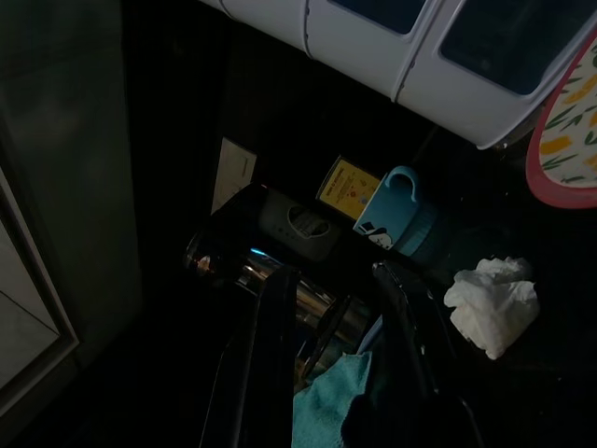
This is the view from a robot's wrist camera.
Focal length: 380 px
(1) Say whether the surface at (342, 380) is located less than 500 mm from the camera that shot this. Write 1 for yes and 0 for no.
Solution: 1
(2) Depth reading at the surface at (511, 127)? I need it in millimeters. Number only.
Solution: 316
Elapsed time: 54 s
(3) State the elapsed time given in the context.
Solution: 54 s
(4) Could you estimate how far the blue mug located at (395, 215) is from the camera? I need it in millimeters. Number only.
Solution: 469
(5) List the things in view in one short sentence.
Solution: There are a blue mug, a yellow container, a crumpled white tissue or bag, a teal cloth, a white plastic object, a red-rimmed patterned item and black gripper fingers.
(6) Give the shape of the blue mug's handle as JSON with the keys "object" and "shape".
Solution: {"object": "mug handle", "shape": "curved loop"}
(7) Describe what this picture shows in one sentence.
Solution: A dark, tilted view past black gripper fingers shows a cluttered dark surface with a blue mug, a yellow container, a crumpled white item, a teal cloth and a white plastic object with dark openings.
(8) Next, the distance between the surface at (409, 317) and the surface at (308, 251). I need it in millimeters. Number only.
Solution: 509
